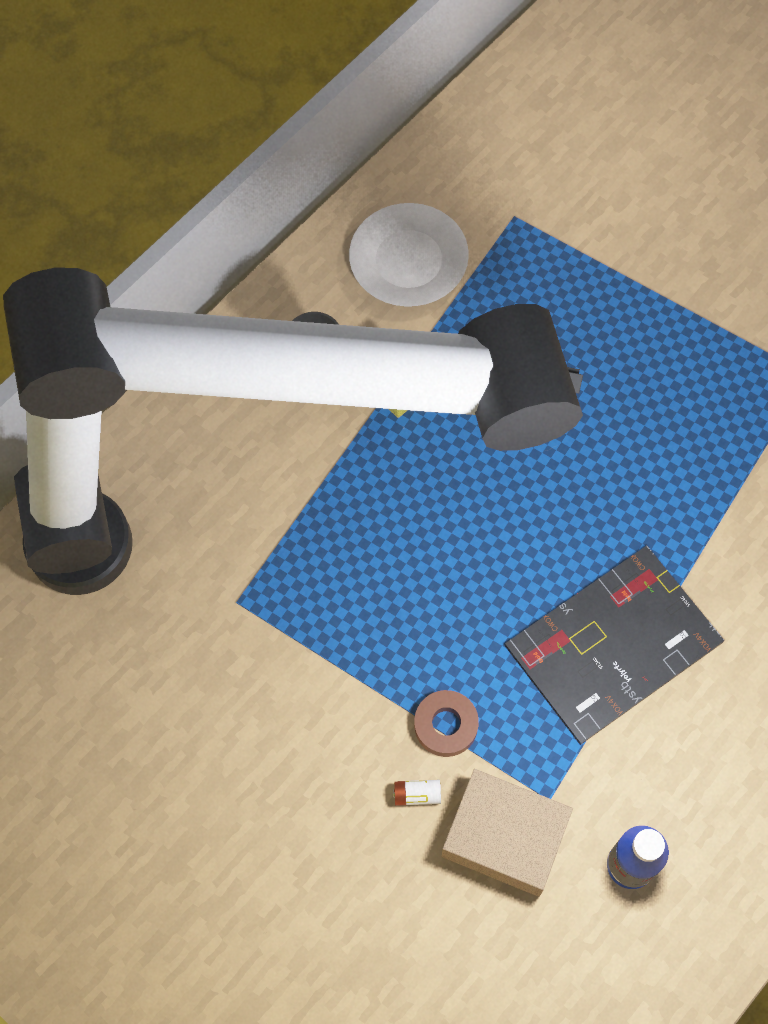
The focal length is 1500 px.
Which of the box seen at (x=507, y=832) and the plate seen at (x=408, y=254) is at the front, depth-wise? In the comparison between the box seen at (x=507, y=832) and the plate seen at (x=408, y=254), the closer to the camera is the box.
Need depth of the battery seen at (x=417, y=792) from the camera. Relative to the camera, the battery seen at (x=417, y=792) sits at a depth of 1.62 metres.
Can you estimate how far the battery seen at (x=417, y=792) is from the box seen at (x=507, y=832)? A straight line from the box seen at (x=507, y=832) to the battery seen at (x=417, y=792) would be 0.11 metres long.
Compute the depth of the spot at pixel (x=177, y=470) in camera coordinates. The distance between the lens and the spot at pixel (x=177, y=470) is 1.79 metres.
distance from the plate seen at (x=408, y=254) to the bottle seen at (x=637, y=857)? The plate seen at (x=408, y=254) and the bottle seen at (x=637, y=857) are 0.81 metres apart.
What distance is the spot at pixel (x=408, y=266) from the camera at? From where the picture was taken, the spot at pixel (x=408, y=266) is about 1.89 metres away.
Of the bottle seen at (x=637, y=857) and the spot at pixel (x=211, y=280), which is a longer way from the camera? Of the bottle seen at (x=637, y=857) and the spot at pixel (x=211, y=280), the one farther from the camera is the spot at pixel (x=211, y=280).
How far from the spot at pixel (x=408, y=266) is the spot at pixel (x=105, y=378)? Measured in 3D, the distance from the spot at pixel (x=105, y=378) to the spot at pixel (x=408, y=266) is 0.67 metres.
